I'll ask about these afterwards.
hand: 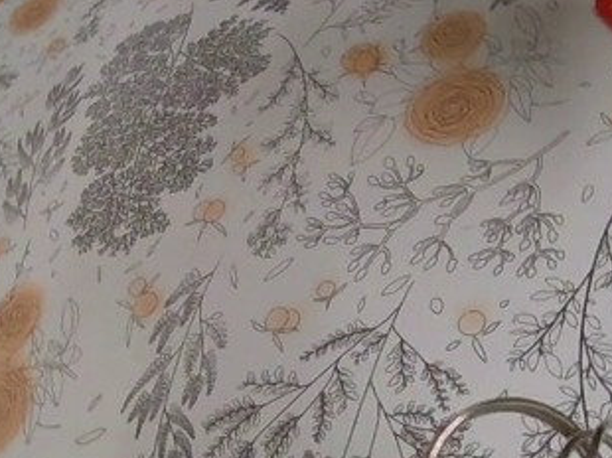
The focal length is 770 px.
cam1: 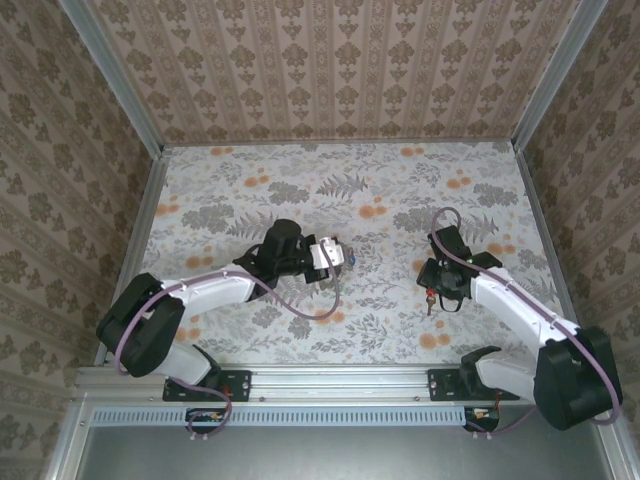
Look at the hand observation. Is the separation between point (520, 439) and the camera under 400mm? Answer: yes
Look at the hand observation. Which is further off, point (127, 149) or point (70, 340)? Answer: Point (127, 149) is more distant.
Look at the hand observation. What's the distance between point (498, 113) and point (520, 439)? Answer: 129mm
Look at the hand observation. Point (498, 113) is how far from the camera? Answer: I'd say 292mm.
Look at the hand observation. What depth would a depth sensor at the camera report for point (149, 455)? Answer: It's roughly 259mm from the lens.
